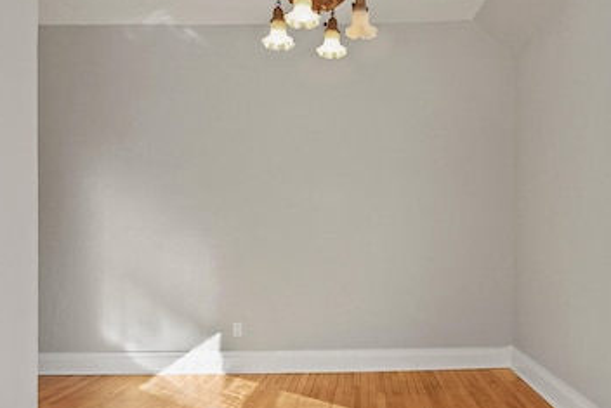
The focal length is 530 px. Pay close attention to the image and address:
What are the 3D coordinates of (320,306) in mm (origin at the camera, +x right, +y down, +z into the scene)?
(128, 805, 4105)

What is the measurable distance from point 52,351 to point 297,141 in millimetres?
2476

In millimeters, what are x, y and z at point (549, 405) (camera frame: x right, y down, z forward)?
(1498, 1238, 3046)

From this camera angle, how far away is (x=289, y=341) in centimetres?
411

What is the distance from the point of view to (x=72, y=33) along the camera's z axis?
4333 millimetres

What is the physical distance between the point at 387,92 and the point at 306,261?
4.82 feet

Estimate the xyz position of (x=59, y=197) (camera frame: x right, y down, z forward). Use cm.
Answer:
(-186, -4, 431)

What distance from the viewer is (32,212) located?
7.85ft

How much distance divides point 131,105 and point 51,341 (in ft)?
6.29

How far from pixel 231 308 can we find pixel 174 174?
113 centimetres

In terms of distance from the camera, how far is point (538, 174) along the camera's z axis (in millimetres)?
3455

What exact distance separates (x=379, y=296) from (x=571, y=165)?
1781 mm

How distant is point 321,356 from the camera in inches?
160

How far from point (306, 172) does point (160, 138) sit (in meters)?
1.16

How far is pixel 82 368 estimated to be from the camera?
4.20 m

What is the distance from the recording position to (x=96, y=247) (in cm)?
426

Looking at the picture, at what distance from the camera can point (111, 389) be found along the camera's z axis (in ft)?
12.4

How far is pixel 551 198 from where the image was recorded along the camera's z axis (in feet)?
10.6
